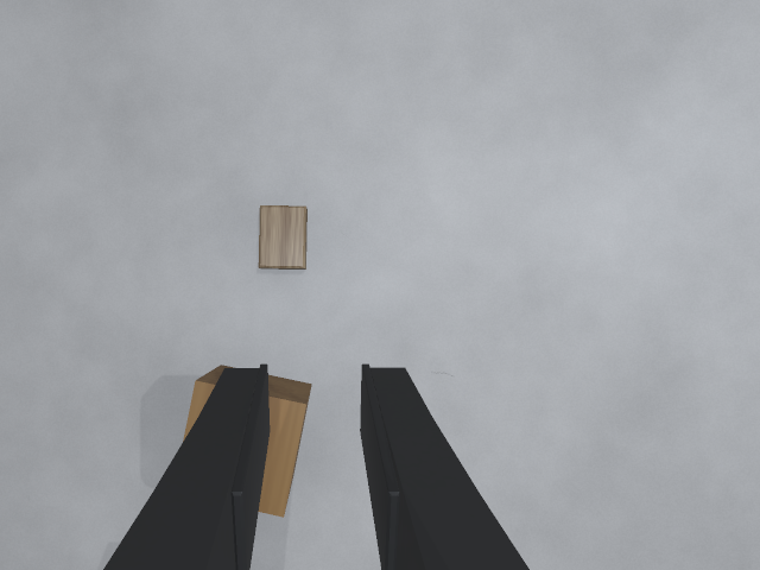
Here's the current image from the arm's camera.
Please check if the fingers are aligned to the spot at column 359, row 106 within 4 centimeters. no
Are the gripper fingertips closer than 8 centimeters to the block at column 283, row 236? no
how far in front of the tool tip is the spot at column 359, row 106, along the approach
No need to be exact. 16 centimeters
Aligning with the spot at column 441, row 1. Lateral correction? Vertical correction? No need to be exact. right: 6 centimeters, up: 10 centimeters
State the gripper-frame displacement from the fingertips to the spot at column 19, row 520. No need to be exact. left: 13 centimeters, down: 12 centimeters, forward: 10 centimeters
